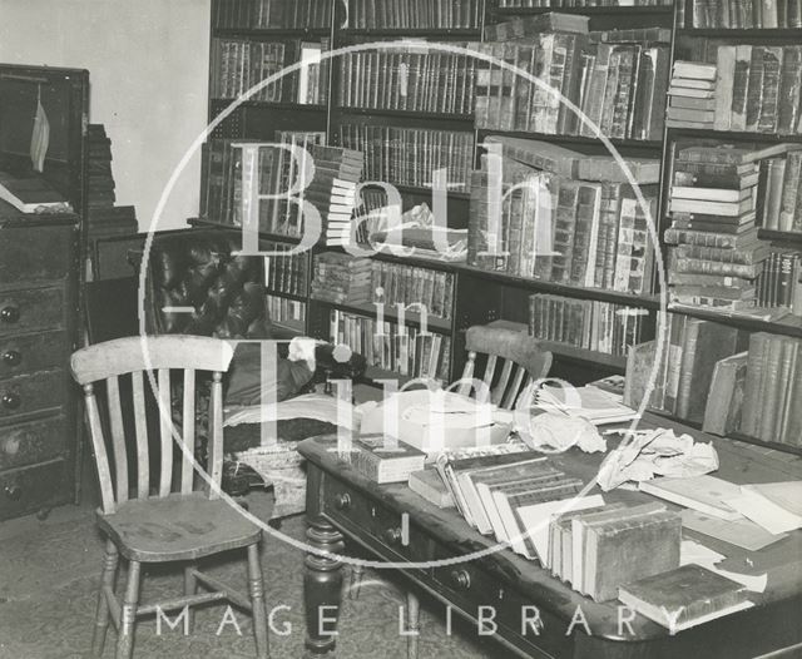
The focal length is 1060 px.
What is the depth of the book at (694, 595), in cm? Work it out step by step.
Edges: (618, 597), (753, 603)
True size ≈ 21.8 cm
Apparent size = √((753 − 618)² + (603 − 597)²) = 135 px
Depth = focal length × true size ÷ apparent size = 1060 × 21.8 ÷ 135 = 171.2 cm
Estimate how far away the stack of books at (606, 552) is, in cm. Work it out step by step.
Edges: (548, 567), (681, 535)
True size ≈ 22.8 cm
Apparent size = √((681 − 548)² + (567 − 535)²) = 137 px
Depth = focal length × true size ÷ apparent size = 1060 × 22.8 ÷ 137 = 176.4 cm
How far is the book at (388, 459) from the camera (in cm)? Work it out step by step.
Edges: (352, 446), (423, 468)
True size ≈ 15.9 cm
Apparent size = √((423 − 352)² + (468 − 446)²) = 74 px
Depth = focal length × true size ÷ apparent size = 1060 × 15.9 ÷ 74 = 227.8 cm
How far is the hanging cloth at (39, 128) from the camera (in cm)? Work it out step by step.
Edges: (41, 87), (32, 168)
True size ≈ 30.3 cm
Apparent size = √((41 − 32)² + (168 − 87)²) = 81 px
Depth = focal length × true size ÷ apparent size = 1060 × 30.3 ÷ 81 = 396.5 cm
